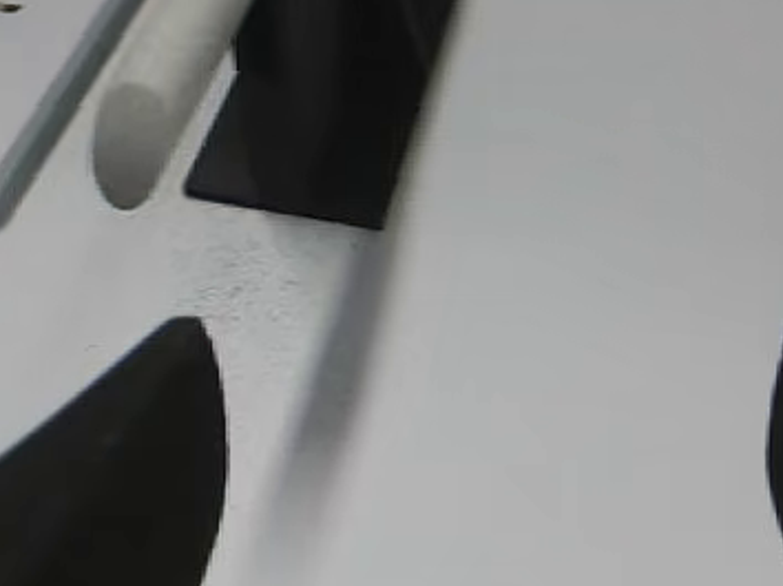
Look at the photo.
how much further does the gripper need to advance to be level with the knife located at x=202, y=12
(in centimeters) Around 16.8 centimeters forward.
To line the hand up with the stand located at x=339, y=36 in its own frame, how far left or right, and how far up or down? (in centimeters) It's 5.7 centimeters left and 4.8 centimeters down in the gripper's frame.
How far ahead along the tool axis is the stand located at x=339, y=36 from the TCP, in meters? Around 0.291 meters forward.
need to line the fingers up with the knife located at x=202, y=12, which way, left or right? Left!
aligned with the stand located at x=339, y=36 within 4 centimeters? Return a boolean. false
